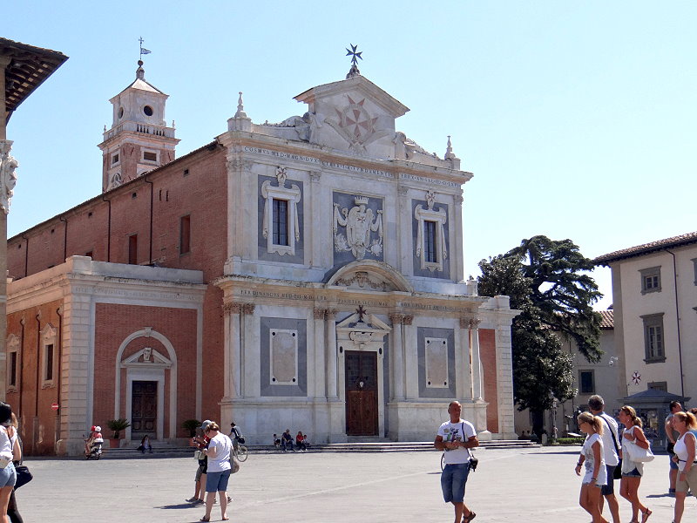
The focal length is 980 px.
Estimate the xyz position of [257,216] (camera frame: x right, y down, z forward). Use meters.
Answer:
(-3.57, -1.76, 38.41)

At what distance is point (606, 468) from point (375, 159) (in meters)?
30.1

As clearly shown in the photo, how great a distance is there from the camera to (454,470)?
13117 millimetres

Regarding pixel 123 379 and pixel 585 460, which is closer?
pixel 585 460

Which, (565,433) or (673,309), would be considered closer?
(673,309)

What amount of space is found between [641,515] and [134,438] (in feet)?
84.6

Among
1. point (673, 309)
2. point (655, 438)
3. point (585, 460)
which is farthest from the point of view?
point (673, 309)

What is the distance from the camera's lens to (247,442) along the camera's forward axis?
36.4m

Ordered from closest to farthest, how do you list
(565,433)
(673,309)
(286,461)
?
(286,461)
(673,309)
(565,433)

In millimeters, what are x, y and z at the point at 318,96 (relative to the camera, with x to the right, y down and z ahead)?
(-1255, -6895, 40938)

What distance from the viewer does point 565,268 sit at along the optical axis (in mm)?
60906

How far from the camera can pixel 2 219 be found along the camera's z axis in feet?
73.0

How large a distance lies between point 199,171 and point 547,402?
79.8 ft

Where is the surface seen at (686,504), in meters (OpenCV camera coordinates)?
(5.63, 4.03, 16.30)

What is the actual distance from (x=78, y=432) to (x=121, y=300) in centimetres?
513

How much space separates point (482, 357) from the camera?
46000 mm

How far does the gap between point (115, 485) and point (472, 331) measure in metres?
25.6

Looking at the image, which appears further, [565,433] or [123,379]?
[565,433]

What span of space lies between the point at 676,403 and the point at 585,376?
52.6 metres

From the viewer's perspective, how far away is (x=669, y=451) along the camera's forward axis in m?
17.8

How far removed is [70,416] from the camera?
34.9m

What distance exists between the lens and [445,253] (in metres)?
43.8

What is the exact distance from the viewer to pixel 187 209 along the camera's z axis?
4106cm
